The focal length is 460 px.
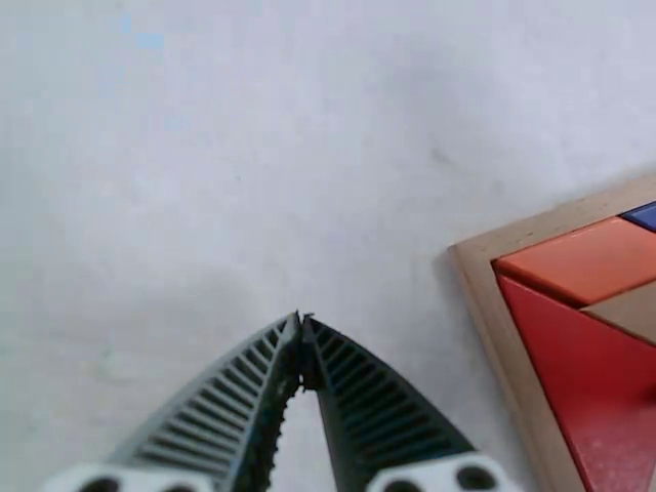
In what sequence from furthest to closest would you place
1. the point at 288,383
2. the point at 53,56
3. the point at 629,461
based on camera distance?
the point at 53,56
the point at 629,461
the point at 288,383

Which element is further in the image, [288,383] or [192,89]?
[192,89]

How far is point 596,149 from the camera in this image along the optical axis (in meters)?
0.181

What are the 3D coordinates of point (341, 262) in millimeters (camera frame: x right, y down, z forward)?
(5, 6, 164)

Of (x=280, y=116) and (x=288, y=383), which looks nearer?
(x=288, y=383)

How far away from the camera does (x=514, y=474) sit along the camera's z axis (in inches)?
5.98

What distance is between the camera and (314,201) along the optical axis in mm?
168

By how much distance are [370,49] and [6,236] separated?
148 mm

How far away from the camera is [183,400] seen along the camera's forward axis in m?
0.093

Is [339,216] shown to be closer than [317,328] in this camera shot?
No

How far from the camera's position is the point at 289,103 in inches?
6.91

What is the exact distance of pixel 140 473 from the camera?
7.5 cm

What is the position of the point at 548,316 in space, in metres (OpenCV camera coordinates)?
(0.074, 0.024, 0.155)

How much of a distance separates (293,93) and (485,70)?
77mm

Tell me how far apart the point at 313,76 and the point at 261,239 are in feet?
0.221

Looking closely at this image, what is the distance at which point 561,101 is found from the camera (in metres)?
0.185

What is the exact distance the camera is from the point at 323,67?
0.180m

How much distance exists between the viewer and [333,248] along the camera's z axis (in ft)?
0.540

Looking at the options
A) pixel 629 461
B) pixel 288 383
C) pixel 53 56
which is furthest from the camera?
pixel 53 56

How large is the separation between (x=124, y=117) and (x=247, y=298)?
0.264 ft

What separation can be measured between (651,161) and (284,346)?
0.538 ft

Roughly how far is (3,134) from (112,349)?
8.7 centimetres

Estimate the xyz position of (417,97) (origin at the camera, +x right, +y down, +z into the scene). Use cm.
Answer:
(3.5, -5.7, 18.0)
